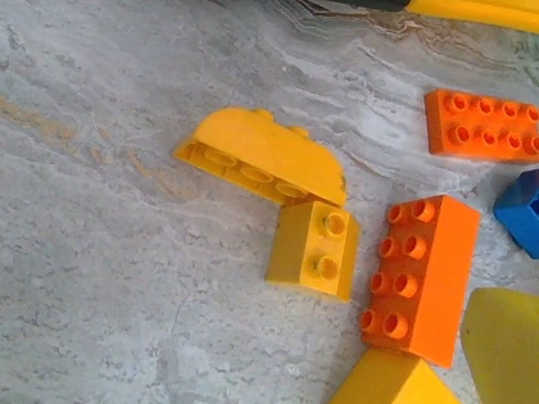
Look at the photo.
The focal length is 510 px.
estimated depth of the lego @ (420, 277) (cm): 19
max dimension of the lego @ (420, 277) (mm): 62
